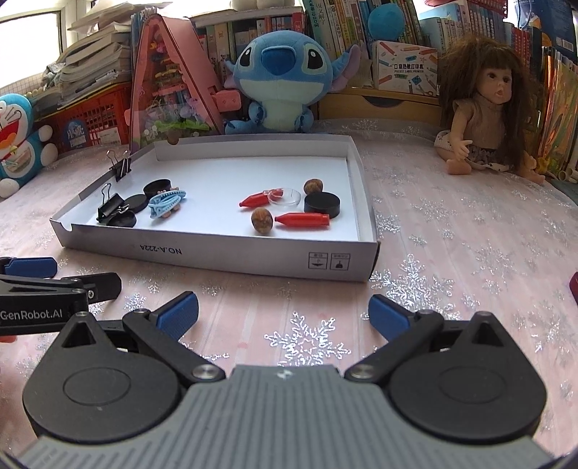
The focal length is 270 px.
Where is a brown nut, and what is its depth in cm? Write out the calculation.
Location: (262, 219)
Edges: (252, 225), (272, 215)
Apparent size = sqrt((272 - 252)^2 + (225 - 215)^2) = 22 px
True size: about 1.7 cm
Depth = focal length * true size / apparent size = 270 * 1.7 / 22 = 20.9 cm
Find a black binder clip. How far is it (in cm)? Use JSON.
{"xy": [121, 166], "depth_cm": 30.1}
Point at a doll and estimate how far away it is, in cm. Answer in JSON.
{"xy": [484, 82], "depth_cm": 27.4}
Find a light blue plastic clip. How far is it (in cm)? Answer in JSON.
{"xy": [161, 204], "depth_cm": 24.2}
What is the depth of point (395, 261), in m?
0.192
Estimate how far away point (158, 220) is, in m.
0.244
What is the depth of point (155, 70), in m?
0.340
